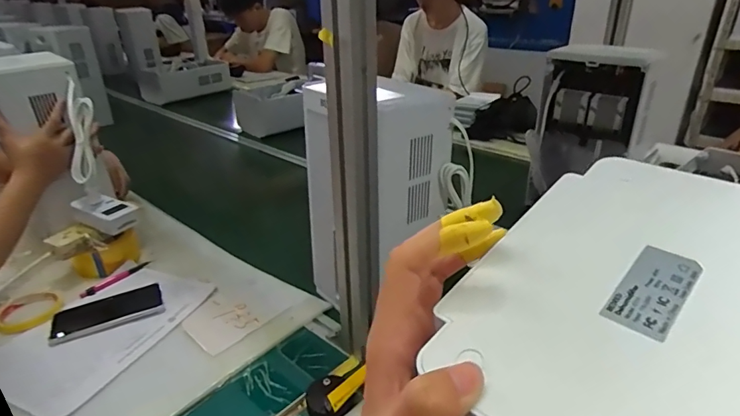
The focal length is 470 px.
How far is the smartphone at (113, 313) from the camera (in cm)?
75.4
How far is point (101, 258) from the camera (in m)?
0.853
